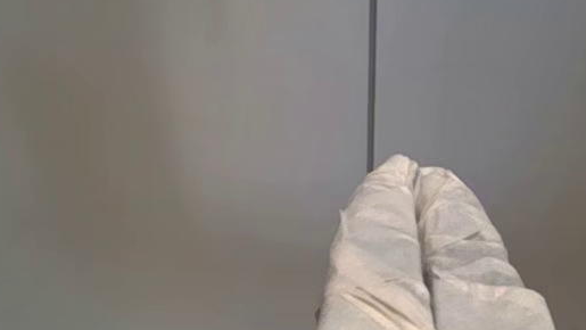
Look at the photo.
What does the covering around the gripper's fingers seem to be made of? It looks like pale, papery tape or thin fabric.
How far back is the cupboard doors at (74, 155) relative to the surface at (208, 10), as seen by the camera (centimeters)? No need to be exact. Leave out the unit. 7
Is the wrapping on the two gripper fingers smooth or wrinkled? Wrinkled
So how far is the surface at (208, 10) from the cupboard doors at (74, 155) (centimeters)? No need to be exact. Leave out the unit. 16
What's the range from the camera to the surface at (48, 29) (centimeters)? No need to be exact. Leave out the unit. 49
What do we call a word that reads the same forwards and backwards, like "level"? A word that reads the same in both directions is called a palindrome.
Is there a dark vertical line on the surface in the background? Yes, there is.
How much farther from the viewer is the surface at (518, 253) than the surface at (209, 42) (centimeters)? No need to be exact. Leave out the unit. 11
